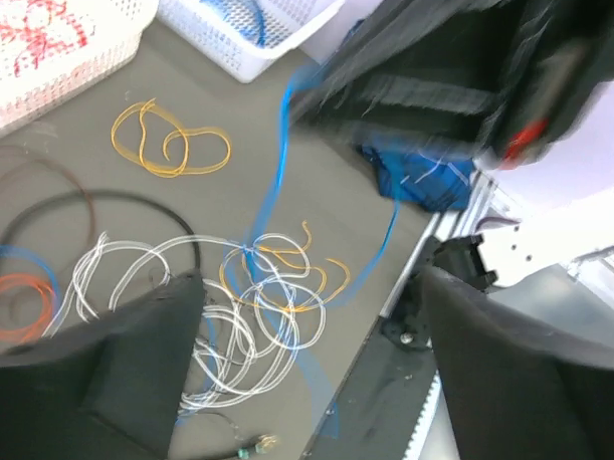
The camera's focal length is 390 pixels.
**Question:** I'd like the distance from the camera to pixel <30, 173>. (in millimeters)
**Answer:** 465

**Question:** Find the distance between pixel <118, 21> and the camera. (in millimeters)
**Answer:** 587

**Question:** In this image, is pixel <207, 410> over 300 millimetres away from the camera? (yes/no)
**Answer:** Yes

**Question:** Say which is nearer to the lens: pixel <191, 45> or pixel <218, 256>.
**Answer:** pixel <218, 256>

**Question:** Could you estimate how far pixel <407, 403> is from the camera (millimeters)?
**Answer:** 519

